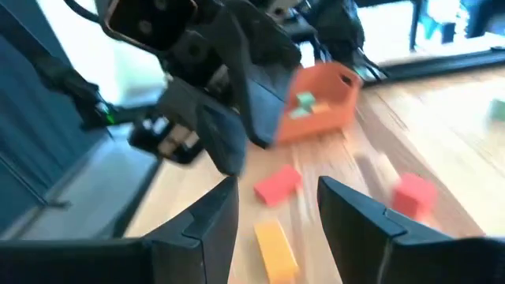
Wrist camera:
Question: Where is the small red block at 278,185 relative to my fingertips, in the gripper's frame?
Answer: The gripper should go 0.016 meters right, 0.114 meters down and 0.197 meters forward.

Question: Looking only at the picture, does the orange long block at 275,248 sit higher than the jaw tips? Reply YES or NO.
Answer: NO.

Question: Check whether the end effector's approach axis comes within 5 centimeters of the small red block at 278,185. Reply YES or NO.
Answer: NO

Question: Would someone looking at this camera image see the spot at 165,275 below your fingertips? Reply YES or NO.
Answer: YES.

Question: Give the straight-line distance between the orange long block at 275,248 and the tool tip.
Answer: The orange long block at 275,248 is 0.175 meters away.

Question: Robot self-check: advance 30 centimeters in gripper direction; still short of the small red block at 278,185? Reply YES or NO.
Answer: NO

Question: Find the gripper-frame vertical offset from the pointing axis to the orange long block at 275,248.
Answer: Go 0.137 meters down.

